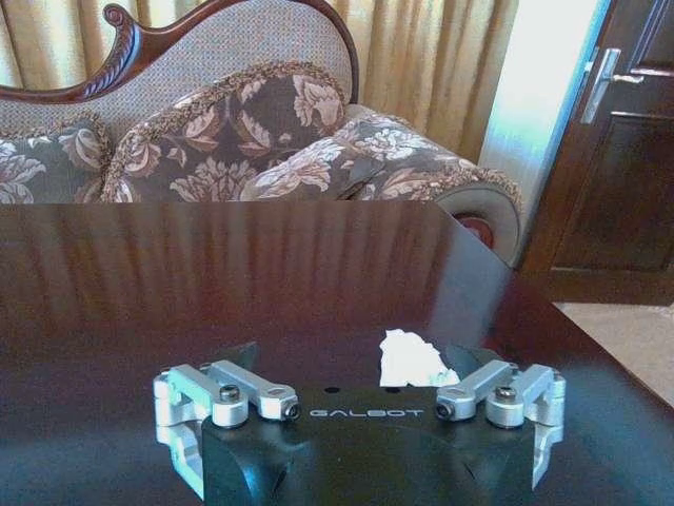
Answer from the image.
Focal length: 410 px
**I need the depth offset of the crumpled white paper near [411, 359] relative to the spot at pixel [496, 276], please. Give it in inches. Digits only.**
-5.0

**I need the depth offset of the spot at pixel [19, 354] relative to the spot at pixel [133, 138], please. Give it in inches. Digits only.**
-38.3

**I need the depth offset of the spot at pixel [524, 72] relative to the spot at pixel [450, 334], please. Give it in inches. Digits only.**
55.6

